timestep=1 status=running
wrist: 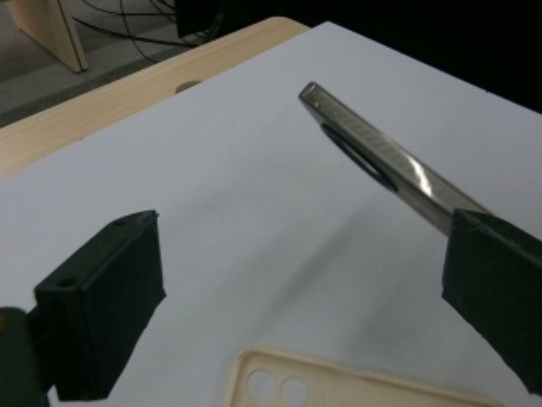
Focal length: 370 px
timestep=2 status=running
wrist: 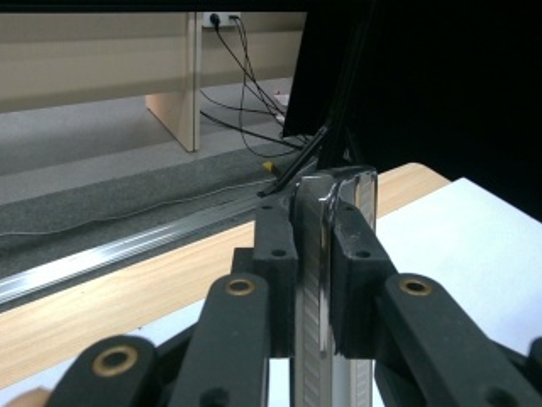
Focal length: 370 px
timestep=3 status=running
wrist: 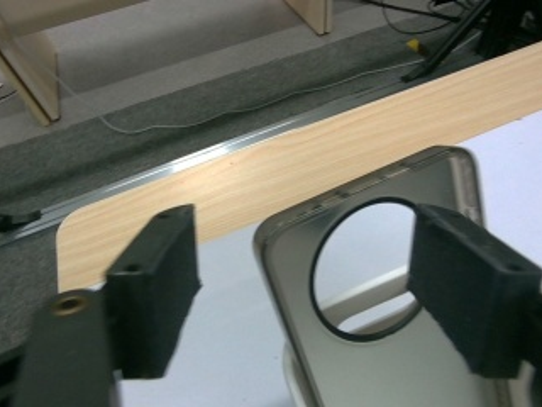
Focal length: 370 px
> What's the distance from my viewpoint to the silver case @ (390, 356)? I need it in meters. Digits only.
0.140
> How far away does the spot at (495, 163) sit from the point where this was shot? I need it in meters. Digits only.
0.283
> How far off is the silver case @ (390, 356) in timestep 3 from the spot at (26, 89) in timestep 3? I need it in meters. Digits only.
1.586
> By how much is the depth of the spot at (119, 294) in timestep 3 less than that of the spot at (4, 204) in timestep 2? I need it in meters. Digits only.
1.344
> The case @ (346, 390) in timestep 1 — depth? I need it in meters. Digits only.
0.223
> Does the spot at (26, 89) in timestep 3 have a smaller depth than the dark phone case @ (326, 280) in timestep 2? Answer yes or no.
no
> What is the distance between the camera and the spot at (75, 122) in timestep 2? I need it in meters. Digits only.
1.951
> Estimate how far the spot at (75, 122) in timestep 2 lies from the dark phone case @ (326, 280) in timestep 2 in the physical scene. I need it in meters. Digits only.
2.183
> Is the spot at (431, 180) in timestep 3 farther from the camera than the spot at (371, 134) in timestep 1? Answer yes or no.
no
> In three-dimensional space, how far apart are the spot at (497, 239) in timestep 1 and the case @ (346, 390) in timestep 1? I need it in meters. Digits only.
0.179
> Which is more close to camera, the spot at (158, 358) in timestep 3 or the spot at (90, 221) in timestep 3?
spot at (158, 358) in timestep 3
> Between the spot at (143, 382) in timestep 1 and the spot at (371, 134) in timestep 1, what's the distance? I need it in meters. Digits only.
0.191
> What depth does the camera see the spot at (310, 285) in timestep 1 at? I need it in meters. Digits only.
0.268
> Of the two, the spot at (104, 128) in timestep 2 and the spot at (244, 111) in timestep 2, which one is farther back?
spot at (244, 111) in timestep 2
